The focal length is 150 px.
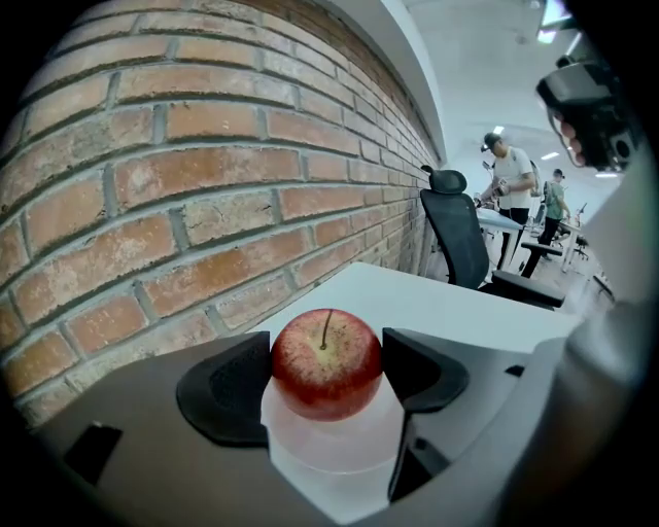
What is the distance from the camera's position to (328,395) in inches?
2.41

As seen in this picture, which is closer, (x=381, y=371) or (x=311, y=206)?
(x=381, y=371)

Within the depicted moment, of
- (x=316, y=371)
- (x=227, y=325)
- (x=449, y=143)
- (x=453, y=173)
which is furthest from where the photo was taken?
(x=449, y=143)

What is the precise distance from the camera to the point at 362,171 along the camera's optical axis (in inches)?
13.38

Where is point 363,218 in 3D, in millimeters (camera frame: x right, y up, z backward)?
(89, 107, -381)

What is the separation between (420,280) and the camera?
274mm

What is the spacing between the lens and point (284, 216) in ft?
0.700

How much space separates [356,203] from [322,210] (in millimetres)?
117

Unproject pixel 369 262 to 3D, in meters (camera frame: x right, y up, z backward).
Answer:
(0.120, -0.006, -0.454)

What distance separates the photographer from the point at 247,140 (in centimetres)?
14.7

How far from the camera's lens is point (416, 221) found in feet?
2.902

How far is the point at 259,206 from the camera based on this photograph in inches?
7.17

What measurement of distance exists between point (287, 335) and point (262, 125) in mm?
237

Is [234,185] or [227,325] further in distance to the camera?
[227,325]

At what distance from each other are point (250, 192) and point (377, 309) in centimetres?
23.6

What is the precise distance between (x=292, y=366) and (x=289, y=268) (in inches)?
7.08

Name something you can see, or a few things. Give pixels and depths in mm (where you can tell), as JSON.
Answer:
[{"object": "apple", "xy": [325, 363], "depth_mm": 68}, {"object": "small white plate", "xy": [333, 453]}]

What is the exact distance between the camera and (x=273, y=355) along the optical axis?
77 mm
